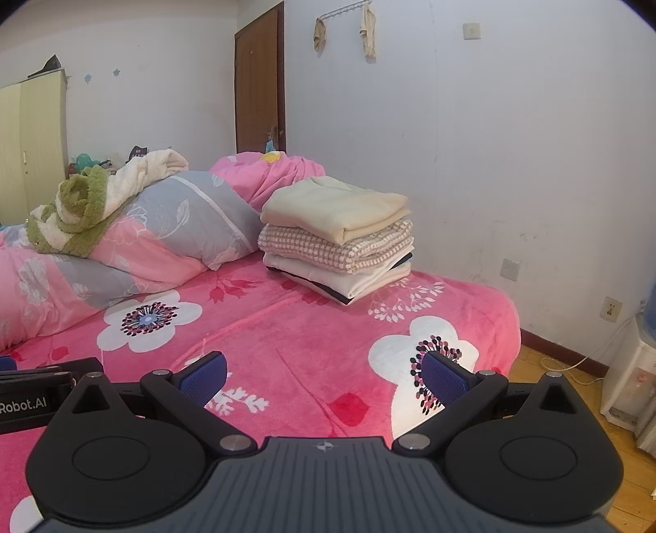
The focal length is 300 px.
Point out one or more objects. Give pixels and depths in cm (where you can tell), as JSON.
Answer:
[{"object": "white appliance", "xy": [627, 381]}, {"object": "pink flowered bed", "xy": [295, 328], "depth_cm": 54.9}]

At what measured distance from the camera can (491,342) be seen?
0.545m

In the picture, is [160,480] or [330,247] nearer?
[160,480]

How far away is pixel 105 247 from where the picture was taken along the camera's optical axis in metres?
0.558

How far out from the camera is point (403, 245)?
650 millimetres

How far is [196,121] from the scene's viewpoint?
2316 millimetres

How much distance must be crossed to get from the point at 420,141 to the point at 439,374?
146.3 centimetres

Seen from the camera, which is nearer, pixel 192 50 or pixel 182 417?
pixel 182 417

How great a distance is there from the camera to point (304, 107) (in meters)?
1.841

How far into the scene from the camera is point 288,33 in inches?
66.26

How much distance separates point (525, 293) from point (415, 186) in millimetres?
740

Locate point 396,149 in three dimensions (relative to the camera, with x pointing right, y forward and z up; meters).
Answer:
(0.369, 1.449, 0.677)

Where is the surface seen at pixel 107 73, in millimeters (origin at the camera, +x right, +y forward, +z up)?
(-1795, 1604, 1719)

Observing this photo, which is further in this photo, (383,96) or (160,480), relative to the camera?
(383,96)

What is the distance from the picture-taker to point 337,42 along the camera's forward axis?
1.435 metres

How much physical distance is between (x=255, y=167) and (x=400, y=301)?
21.62 inches

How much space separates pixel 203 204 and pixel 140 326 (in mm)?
322

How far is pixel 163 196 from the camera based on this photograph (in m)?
0.642
